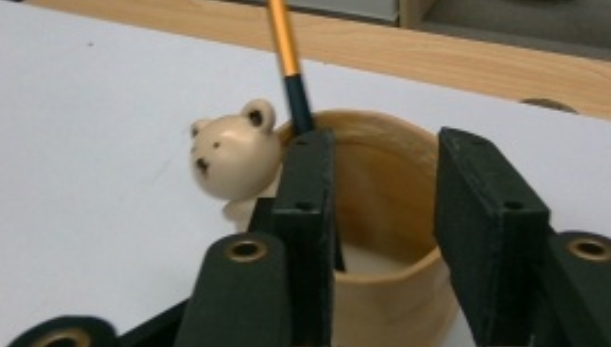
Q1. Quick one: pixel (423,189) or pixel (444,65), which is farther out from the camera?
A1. pixel (444,65)

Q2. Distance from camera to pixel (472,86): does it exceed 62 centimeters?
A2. no

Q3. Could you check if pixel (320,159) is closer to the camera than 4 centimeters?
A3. no

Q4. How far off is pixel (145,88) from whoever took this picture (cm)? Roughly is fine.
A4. 36 centimeters

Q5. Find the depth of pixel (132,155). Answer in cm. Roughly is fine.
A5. 30 centimeters

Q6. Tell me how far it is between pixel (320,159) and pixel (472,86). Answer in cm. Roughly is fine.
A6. 28 centimeters

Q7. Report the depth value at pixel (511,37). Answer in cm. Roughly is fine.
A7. 146 centimeters

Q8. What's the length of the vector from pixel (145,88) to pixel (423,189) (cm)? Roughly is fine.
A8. 24 centimeters

